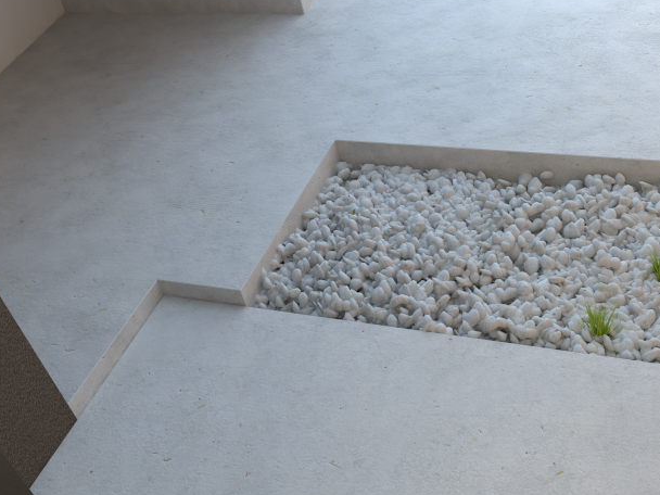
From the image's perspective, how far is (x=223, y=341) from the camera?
8.49ft

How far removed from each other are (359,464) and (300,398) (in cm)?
27

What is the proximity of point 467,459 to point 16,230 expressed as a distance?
1.70 meters

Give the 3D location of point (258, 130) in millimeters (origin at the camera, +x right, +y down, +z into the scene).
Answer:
(-234, -383, 3237)

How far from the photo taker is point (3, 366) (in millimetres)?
2228

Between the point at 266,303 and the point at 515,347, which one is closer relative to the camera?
the point at 515,347

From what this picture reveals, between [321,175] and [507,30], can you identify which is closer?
[321,175]

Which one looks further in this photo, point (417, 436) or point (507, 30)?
point (507, 30)

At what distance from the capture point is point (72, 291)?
2.79 meters

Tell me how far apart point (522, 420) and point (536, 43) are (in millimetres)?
1579

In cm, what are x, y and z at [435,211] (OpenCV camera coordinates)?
(32, -11, 286)

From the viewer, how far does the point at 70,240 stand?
118 inches

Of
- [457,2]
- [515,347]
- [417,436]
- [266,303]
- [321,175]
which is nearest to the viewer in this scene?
[417,436]

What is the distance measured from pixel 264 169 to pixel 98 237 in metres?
0.55

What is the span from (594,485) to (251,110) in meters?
1.86

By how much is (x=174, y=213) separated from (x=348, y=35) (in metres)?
1.07

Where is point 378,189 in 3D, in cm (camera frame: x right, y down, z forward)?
(15, -18, 298)

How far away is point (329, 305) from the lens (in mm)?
2604

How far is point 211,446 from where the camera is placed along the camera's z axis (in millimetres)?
2311

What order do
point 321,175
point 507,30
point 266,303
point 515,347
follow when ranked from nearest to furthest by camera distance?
point 515,347, point 266,303, point 321,175, point 507,30

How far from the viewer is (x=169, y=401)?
8.06 ft

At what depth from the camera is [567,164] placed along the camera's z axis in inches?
111

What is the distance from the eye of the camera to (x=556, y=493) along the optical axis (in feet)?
6.57
